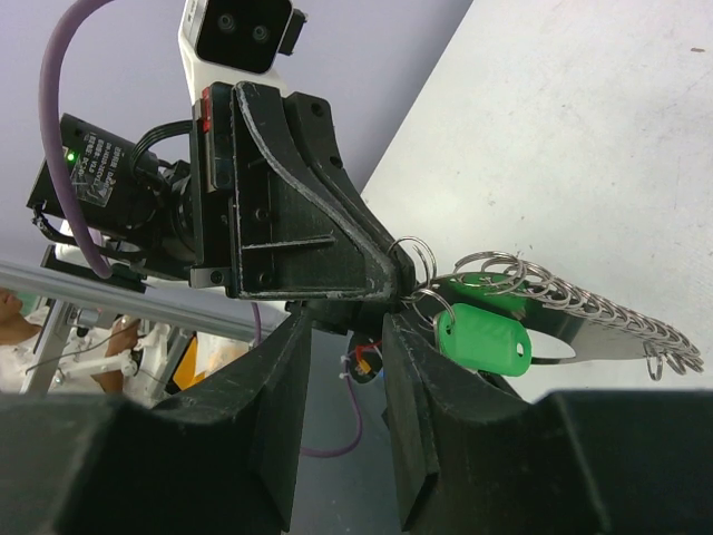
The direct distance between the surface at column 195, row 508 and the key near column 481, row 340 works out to 11.9 cm.
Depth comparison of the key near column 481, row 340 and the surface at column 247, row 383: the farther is the key near column 481, row 340.
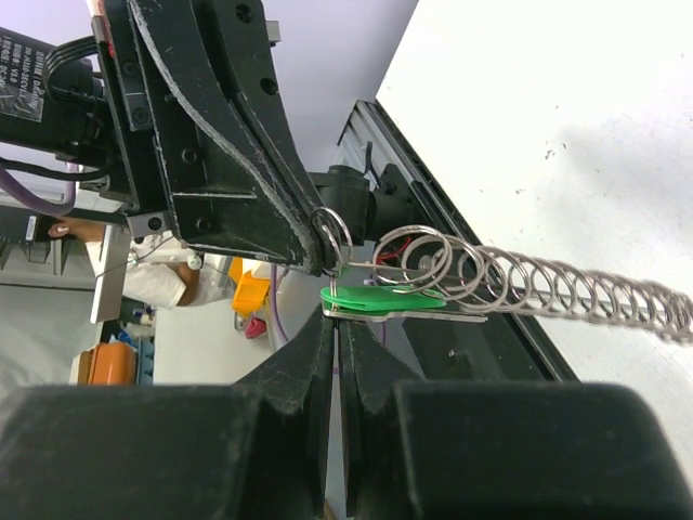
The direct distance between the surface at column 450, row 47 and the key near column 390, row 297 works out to 50.9 cm.
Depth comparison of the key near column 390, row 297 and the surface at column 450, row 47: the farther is the surface at column 450, row 47.
